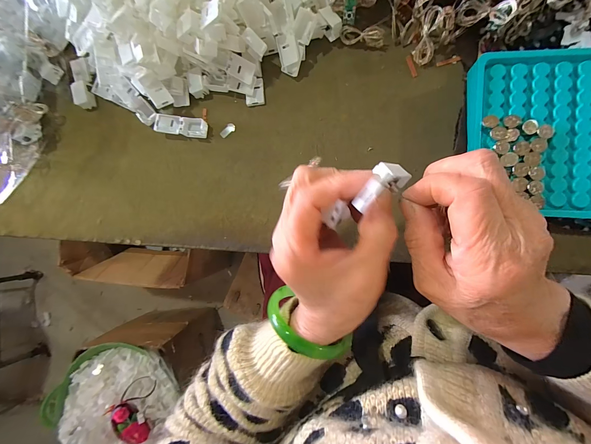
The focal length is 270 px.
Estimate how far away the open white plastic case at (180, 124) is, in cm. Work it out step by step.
Edges: (153, 123), (208, 129)
Actual size ≈ 5.9 cm
Apparent size = sqrt((208 - 153)^2 + (129 - 123)^2) = 55 px
Distance from the camera = focal length * actual size / apparent size = 270 * 5.9 / 55 = 29.0 cm
